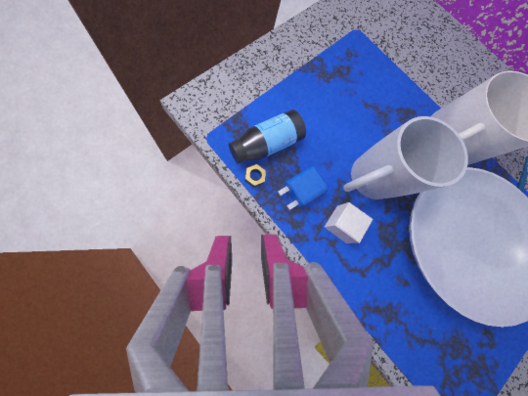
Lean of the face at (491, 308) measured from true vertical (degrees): 41
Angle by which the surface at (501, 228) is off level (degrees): 35
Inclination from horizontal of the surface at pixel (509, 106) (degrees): 90
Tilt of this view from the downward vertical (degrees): 15
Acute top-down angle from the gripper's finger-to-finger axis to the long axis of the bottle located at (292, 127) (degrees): 26
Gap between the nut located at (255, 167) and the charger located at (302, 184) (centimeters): 2.2
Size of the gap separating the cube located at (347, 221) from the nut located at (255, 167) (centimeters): 10.1
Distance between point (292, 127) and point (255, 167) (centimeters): 7.1
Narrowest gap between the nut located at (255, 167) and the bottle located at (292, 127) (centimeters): 0.6
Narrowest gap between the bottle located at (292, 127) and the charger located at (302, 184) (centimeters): 3.8
